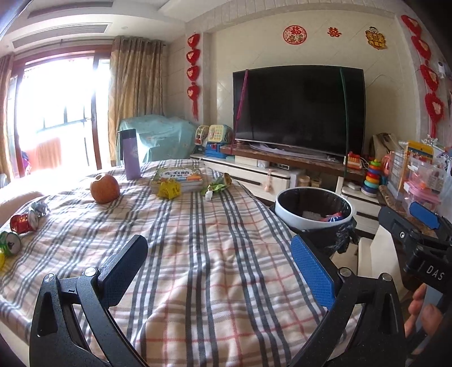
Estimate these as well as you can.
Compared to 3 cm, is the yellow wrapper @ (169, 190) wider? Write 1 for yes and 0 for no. 1
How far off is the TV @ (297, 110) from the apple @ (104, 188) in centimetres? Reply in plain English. Going straight from the apple to the TV covers 138.7 cm.
